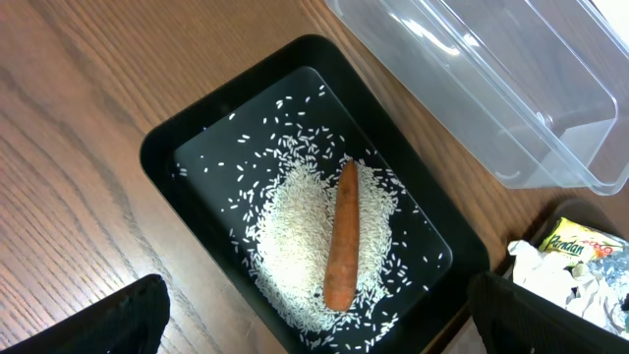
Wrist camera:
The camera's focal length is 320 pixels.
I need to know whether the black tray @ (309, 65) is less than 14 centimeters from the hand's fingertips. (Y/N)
N
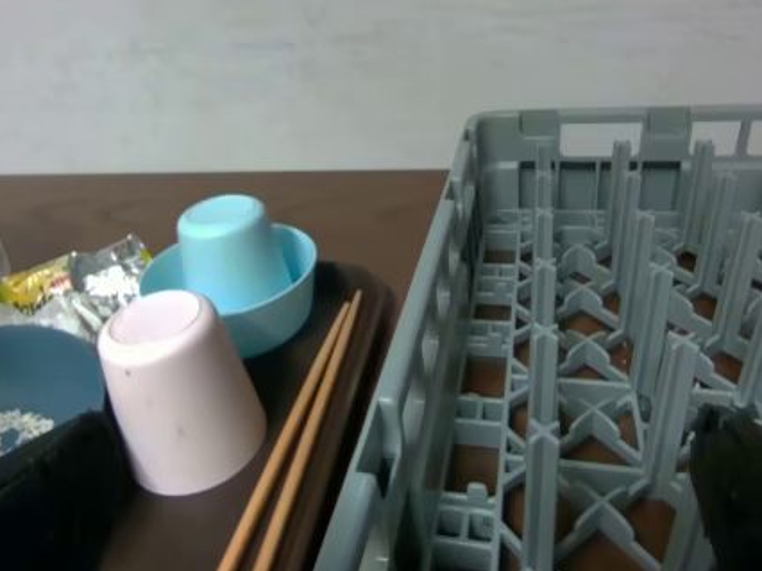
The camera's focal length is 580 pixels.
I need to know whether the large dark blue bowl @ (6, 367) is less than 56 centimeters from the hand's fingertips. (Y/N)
Y
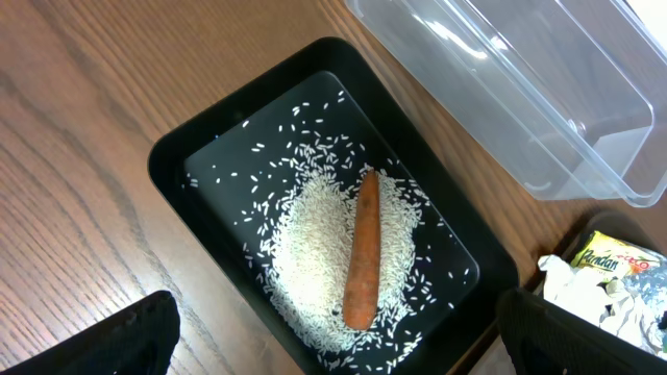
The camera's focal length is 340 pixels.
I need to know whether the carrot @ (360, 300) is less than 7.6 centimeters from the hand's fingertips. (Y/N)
N
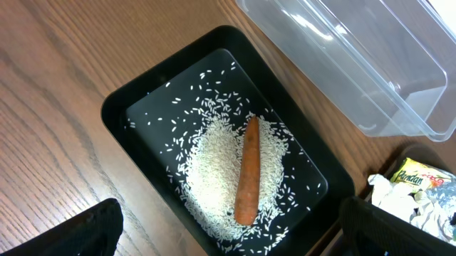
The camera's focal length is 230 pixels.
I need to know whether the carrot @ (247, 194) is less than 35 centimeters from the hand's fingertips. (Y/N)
Y
